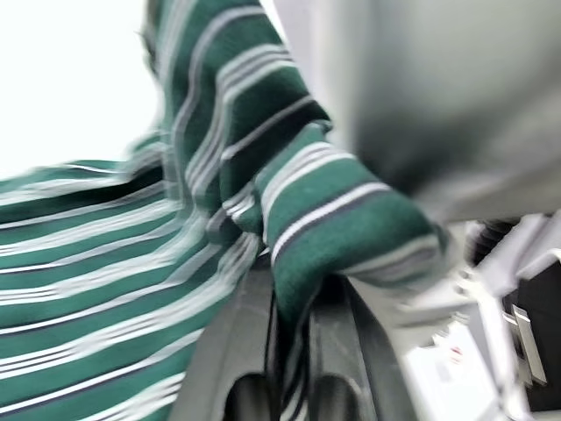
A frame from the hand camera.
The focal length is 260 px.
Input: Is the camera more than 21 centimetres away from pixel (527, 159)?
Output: no
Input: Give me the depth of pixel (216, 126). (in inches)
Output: about 3.5 inches
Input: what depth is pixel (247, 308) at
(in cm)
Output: about 6.3 centimetres
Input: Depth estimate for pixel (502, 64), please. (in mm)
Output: about 114 millimetres
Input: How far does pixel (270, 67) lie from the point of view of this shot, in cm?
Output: about 7.4 centimetres
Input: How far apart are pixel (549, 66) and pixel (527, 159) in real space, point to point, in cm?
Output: about 4.3 centimetres
